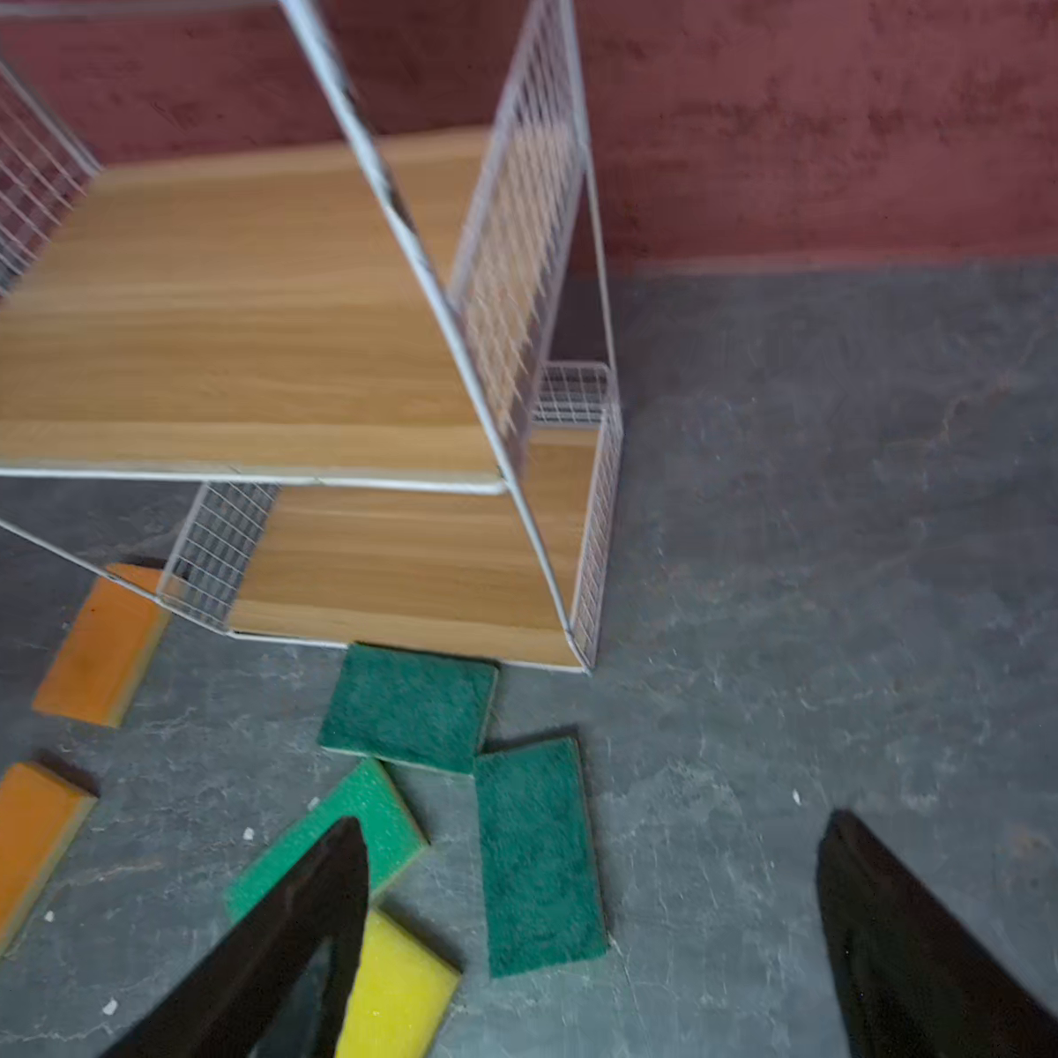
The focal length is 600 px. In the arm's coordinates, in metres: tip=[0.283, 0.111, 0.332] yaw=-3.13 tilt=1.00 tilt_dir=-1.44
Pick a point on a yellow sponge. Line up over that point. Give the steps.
Yellow sponge: pixel (404, 982)
Going straight down, the gripper lands at: (669, 872)
Gap right in the picture: about -0.158 m
Gap up in the picture: about -0.052 m
Picture right, in the arm's axes = (cos(yaw), sin(yaw)) = (cos(-3.13), sin(-3.13)) = (-1.000, -0.012)
Picture up, in the arm's axes = (-sin(yaw), cos(yaw)) = (0.012, -1.000)
Move = gap right * picture right + gap up * picture up = -0.158 * (-1.000, -0.012) + (-0.052) * (0.012, -1.000) = (0.157, 0.054) m
Goal = tip + move = (0.283, 0.111) + (0.157, 0.054) = (0.440, 0.165) m
Distance to move = sqrt(0.157^2 + 0.054^2) = 0.166 m
Lined up before the move (within 0.02 m)? 0.166 >= 0.02, so no
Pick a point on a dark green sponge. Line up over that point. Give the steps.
Dark green sponge: pixel (533, 817)
Going straight down, the gripper lands at: (669, 872)
Gap right in the picture: about -0.083 m
Gap up in the picture: about 0.028 m
Picture right, in the arm's axes = (cos(yaw), sin(yaw)) = (cos(-3.13), sin(-3.13)) = (-1.000, -0.012)
Picture up, in the arm's axes = (-sin(yaw), cos(yaw)) = (0.012, -1.000)
Move = gap right * picture right + gap up * picture up = -0.083 * (-1.000, -0.012) + 0.028 * (0.012, -1.000) = (0.083, -0.027) m
Goal = tip + move = (0.283, 0.111) + (0.083, -0.027) = (0.366, 0.084) m
Distance to move = sqrt(0.083^2 + (-0.027)^2) = 0.087 m
Lined up before the move (within 0.02 m)? 0.087 >= 0.02, so no
